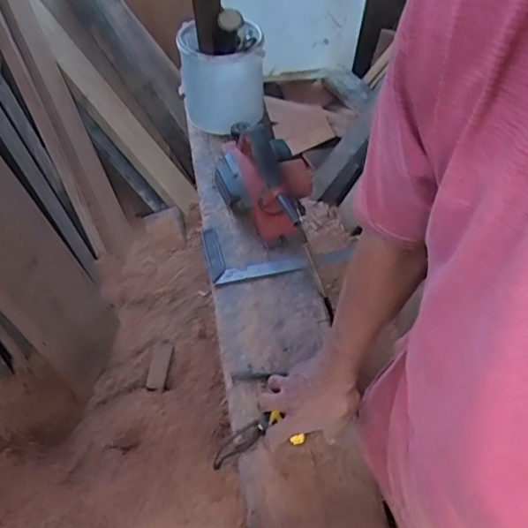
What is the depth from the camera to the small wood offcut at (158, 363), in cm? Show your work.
Opposite edges: (165, 341), (154, 390)
Actual span parallel to the image plane ≈ 10.3 cm
Span in the image = √((165 - 154)² + (390 - 341)²) = 50 px
Focal length ≈ 560 px
Depth = focal length · actual span / span in the image = 560 · 10.3 / 50 = 115.4 cm
